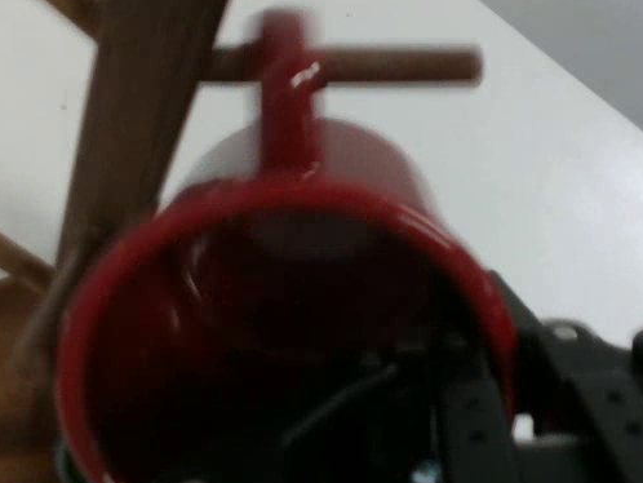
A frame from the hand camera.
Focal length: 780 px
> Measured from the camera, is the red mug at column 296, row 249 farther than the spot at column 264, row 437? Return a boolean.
true
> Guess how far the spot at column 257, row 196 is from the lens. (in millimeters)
142 millimeters
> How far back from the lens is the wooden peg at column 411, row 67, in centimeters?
16.3 centimeters
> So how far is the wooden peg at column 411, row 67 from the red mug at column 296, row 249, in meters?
0.078 meters
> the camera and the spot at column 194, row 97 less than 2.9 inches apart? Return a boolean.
false
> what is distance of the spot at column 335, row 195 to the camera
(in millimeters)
143 millimeters
